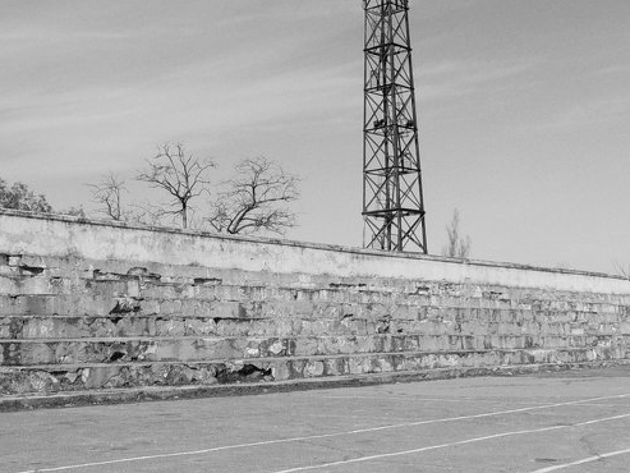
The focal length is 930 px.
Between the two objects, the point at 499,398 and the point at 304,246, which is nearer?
the point at 499,398

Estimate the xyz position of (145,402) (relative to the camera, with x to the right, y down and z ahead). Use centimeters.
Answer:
(-277, 270, 1489)

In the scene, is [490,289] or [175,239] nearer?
[175,239]

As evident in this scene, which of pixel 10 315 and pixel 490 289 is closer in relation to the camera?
pixel 10 315

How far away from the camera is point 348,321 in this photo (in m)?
22.2

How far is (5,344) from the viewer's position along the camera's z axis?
14.0 m

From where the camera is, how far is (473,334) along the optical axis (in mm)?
26176

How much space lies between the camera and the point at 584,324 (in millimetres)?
32579

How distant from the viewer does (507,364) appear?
2682 cm

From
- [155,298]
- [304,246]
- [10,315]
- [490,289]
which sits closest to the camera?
[10,315]

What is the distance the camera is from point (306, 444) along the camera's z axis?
953 centimetres

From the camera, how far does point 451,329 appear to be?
25.5 m

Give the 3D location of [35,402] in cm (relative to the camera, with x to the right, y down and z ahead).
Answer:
(-416, 247, 1341)

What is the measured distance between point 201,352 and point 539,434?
830cm

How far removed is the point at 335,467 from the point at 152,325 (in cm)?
977

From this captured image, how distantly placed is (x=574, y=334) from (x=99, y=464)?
84.1ft

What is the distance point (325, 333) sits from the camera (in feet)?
69.5

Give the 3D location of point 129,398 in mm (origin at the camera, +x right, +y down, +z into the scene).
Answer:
(-3027, 2645, 14897)

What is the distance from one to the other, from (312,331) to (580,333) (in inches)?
552

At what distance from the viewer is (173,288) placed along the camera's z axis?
18071 millimetres

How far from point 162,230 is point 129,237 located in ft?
2.71

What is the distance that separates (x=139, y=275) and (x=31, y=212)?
2443mm

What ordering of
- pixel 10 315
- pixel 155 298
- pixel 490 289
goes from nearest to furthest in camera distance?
pixel 10 315
pixel 155 298
pixel 490 289
